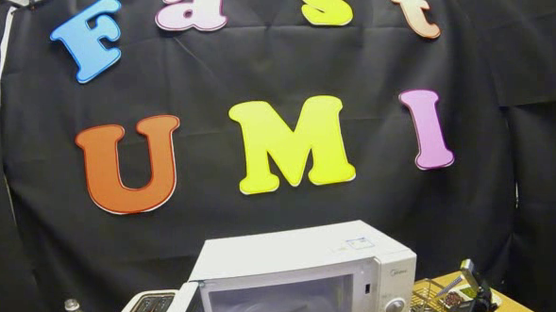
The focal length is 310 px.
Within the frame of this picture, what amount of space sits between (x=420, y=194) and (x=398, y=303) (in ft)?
1.714

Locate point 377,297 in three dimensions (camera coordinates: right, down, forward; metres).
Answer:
(0.177, 0.258, 0.437)

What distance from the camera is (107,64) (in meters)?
0.757

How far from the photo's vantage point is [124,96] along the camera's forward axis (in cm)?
76.1

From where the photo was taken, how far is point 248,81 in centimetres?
84.4

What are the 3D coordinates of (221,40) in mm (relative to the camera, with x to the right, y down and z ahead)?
(-154, -404, 841)

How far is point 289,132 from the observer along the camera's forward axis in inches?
33.23

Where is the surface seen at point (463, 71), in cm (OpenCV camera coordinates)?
(67.1, -37.5, 90.4)

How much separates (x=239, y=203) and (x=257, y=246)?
0.231 metres

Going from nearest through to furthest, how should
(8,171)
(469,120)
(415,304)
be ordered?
(415,304)
(8,171)
(469,120)

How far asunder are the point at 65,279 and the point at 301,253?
0.695 meters

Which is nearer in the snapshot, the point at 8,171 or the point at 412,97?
the point at 8,171

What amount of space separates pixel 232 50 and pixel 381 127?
51.0cm

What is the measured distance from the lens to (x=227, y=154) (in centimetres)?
80.2

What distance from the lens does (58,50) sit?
726 millimetres

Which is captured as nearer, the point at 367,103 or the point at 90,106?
the point at 90,106

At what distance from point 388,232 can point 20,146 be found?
3.753 feet

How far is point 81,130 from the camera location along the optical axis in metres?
0.716

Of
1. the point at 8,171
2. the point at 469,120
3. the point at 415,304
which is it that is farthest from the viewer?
the point at 469,120

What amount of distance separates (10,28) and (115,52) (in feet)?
1.695

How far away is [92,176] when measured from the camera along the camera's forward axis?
70.2cm

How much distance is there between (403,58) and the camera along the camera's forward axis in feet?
3.052

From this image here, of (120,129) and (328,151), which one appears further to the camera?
(328,151)
